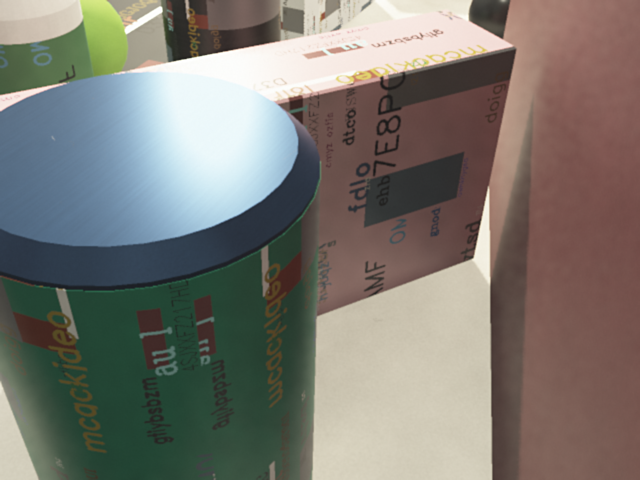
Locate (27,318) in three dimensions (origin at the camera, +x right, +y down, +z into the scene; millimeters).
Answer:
(-44, 12, 107)

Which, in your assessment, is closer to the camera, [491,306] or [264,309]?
[264,309]

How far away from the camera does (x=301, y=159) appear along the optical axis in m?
0.12

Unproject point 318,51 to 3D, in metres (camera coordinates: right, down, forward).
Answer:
(0.000, -0.061, 0.228)

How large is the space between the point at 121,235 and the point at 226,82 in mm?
52

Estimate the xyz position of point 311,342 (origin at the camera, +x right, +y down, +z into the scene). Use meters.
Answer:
(-0.002, 0.021, 0.143)

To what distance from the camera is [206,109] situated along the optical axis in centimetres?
13.4

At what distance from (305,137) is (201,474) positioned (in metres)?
0.07

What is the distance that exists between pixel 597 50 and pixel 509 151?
0.13m

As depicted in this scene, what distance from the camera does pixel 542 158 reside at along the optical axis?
0.20 metres

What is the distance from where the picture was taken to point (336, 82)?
0.21 meters

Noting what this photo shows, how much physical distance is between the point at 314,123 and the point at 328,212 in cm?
3.5

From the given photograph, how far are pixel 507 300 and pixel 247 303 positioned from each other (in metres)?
0.14

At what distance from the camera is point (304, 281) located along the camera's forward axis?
12.7 centimetres

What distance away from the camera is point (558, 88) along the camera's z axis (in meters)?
0.18

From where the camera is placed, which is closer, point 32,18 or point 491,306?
point 491,306

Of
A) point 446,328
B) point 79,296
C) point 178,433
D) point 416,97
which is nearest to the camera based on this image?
point 79,296

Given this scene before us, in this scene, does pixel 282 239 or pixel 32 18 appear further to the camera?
pixel 32 18

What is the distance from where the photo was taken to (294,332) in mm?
130

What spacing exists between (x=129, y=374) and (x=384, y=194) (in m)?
0.15

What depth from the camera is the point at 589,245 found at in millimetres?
132

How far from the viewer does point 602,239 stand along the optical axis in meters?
0.12

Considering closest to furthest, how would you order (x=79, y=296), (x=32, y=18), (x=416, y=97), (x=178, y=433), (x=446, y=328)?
(x=79, y=296)
(x=178, y=433)
(x=416, y=97)
(x=446, y=328)
(x=32, y=18)
